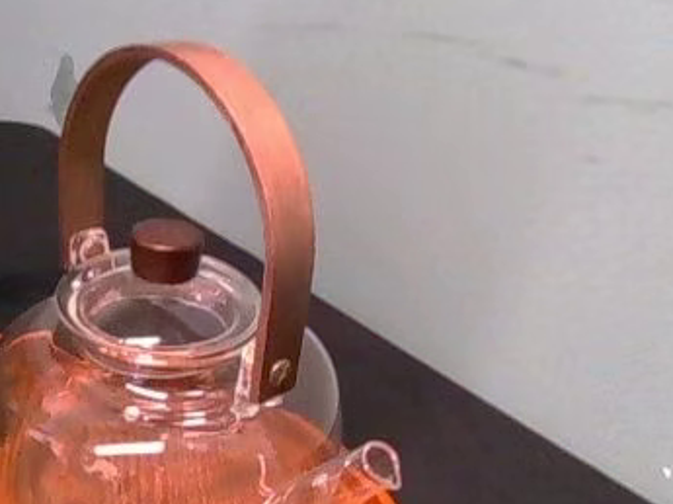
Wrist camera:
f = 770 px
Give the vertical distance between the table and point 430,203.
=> 90 mm.
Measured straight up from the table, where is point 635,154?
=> 152 mm.
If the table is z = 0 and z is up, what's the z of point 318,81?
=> 137 mm.
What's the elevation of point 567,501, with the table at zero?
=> 0 mm.
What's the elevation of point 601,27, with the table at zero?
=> 202 mm.
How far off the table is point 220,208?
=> 18 mm.
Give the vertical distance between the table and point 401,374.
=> 0 mm.
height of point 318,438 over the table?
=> 68 mm.
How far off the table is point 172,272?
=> 116 mm.
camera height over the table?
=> 234 mm.
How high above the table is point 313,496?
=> 62 mm.
